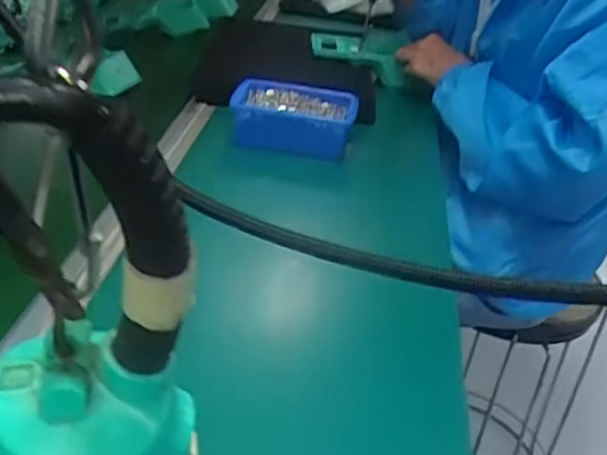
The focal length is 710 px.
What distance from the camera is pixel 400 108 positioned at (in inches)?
40.16

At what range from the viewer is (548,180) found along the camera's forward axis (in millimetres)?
872

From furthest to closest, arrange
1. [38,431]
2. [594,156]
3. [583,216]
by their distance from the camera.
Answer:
[583,216] → [594,156] → [38,431]

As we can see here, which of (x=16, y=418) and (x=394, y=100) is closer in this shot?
(x=16, y=418)

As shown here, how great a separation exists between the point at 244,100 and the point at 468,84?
30.9 cm

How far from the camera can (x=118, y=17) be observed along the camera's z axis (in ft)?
3.584

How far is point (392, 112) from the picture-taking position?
979 mm

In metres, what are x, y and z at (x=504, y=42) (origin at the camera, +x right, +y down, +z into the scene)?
(0.269, -0.247, 0.956)

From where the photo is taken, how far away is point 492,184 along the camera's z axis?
0.944 m

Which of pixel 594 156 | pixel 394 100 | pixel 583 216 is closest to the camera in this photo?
pixel 594 156

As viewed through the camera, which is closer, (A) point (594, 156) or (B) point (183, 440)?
(B) point (183, 440)

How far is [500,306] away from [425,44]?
0.412 metres

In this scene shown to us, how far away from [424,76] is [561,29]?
242 millimetres

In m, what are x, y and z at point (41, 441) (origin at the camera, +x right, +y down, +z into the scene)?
(-0.047, 0.039, 0.127)

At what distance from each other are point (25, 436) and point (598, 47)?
2.671 ft

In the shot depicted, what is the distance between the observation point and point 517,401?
4.148ft

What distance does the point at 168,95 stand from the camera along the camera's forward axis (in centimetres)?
101.8

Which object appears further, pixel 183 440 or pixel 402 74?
pixel 402 74

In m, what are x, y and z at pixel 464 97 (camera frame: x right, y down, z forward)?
(0.215, -0.174, 0.956)

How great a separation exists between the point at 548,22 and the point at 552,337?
0.489 meters

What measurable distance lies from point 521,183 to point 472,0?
49.2 cm

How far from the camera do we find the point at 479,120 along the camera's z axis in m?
0.955

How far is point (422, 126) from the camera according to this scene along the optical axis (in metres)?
0.989
